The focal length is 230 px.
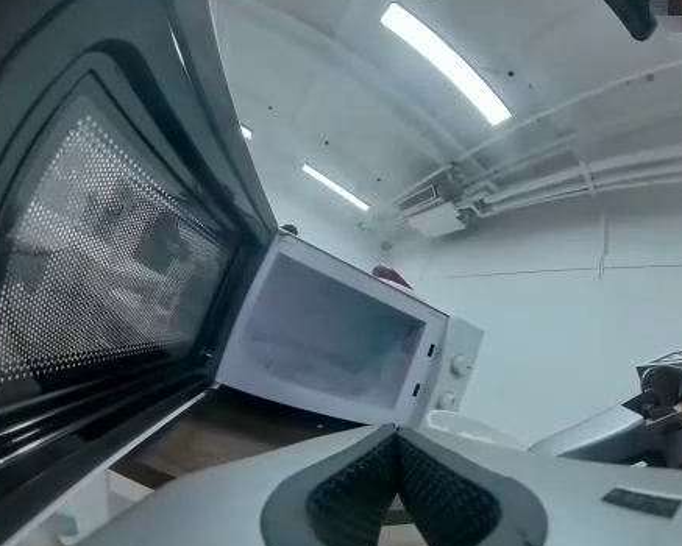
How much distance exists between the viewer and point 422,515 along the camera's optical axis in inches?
2.35

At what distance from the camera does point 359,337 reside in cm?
40.9

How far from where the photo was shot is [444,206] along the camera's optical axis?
286.1cm

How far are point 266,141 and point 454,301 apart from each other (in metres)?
4.121

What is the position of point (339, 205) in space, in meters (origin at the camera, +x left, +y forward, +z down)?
(0.056, 4.785, -1.355)

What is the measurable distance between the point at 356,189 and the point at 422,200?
1.631 m

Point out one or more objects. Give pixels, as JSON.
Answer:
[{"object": "microwave", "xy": [350, 343]}]

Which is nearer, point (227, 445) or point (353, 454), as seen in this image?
point (353, 454)

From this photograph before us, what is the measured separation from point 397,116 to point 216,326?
303.3cm

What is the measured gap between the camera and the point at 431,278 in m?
3.297

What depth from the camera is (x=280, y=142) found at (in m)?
4.066

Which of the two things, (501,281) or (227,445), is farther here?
(501,281)

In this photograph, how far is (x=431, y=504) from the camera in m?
0.056

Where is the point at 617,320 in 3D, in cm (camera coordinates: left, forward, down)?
(-195.4, 94.0, 27.4)

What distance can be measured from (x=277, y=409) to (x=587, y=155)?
10.582 feet

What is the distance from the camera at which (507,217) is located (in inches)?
99.53

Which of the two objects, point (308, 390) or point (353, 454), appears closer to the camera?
point (353, 454)

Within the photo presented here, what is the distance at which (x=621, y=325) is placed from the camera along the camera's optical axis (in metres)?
0.894
